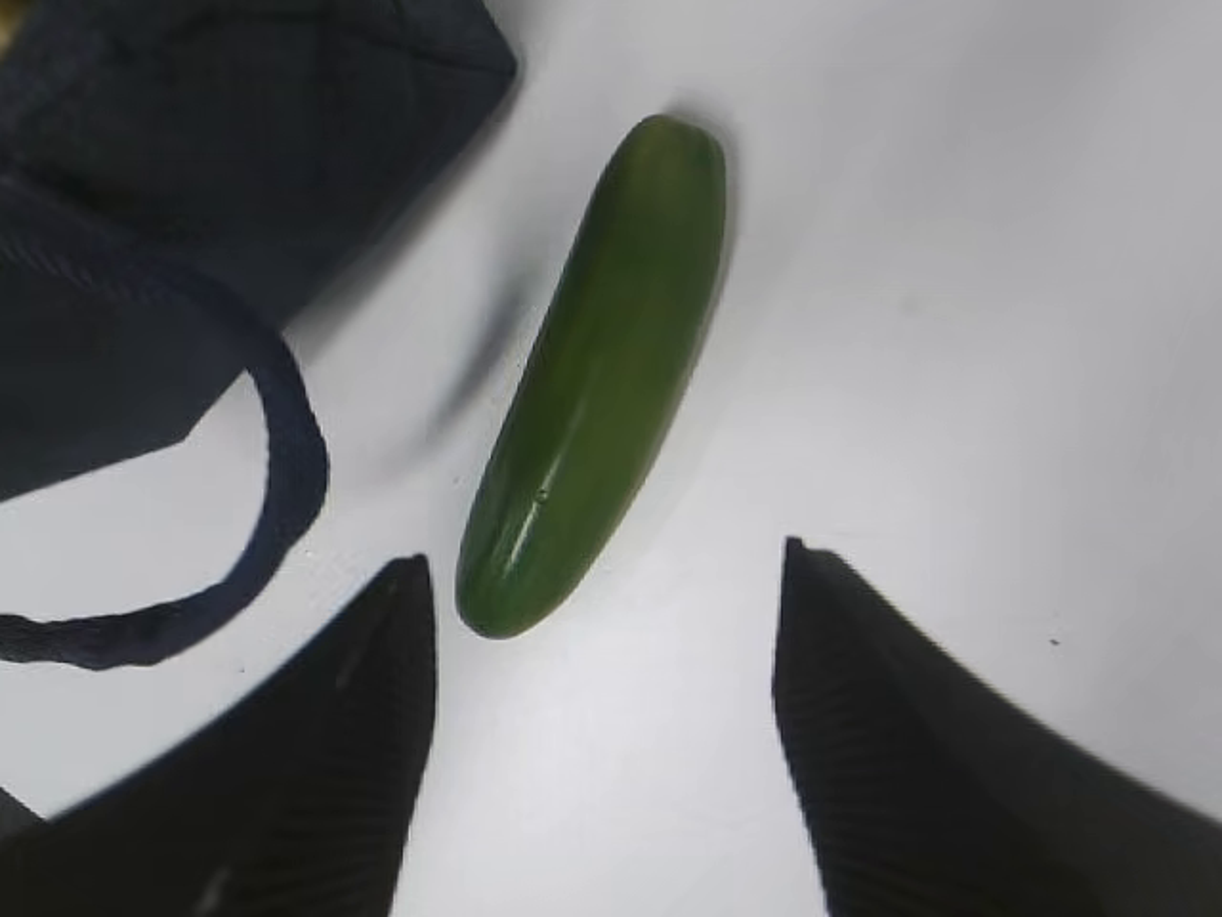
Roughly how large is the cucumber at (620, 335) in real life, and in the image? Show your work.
Physical span: about 16.5 cm
Endpoints: (503, 636), (701, 131)
Span in pixels = sqrt((701 - 503)^2 + (636 - 131)^2) = 542 px
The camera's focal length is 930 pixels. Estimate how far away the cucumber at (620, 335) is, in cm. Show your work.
Depth = focal length * physical span / span in pixels = 930 * 16.5 / 542 = 28.3 cm
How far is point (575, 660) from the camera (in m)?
0.327
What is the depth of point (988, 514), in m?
0.300
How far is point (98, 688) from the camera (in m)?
0.364
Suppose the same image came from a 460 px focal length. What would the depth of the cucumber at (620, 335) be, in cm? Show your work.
Depth = focal length * physical span / span in pixels = 460 * 16.5 / 542 = 14.0 cm
